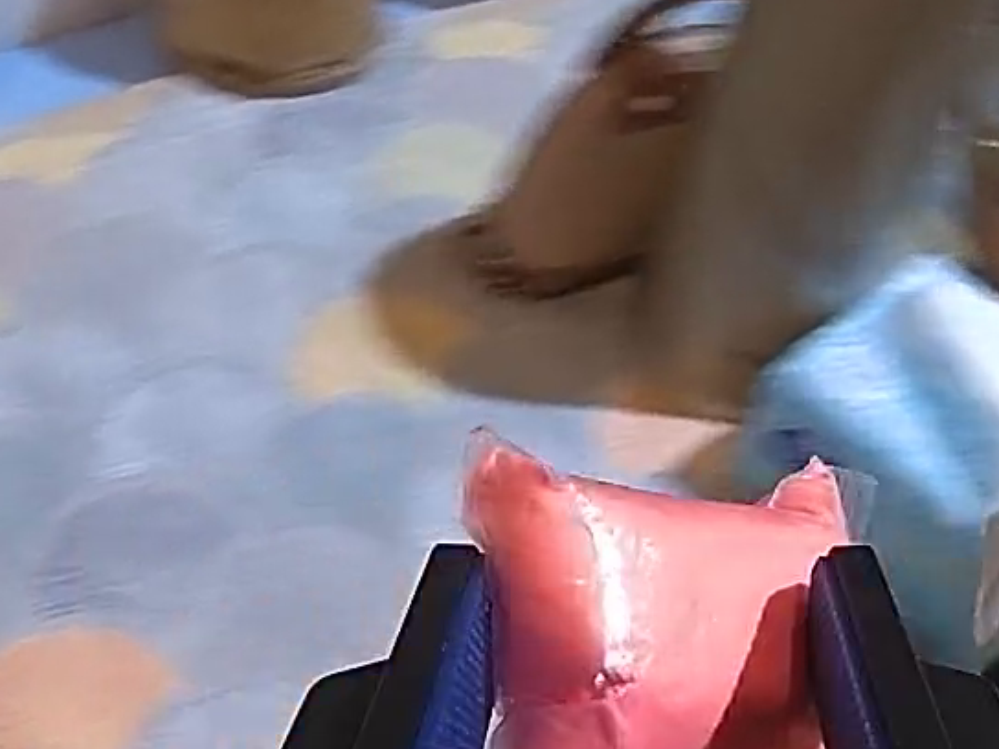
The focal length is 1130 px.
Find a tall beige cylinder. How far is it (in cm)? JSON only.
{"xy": [878, 52], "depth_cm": 26.4}
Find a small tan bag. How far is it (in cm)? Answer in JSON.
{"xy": [603, 162], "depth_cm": 33.5}
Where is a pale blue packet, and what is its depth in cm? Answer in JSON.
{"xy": [897, 401], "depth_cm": 28.9}
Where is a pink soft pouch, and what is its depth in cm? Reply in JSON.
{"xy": [658, 676], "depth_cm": 11.0}
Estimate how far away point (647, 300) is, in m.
0.37
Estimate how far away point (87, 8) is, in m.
0.42
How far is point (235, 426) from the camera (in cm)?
29.8
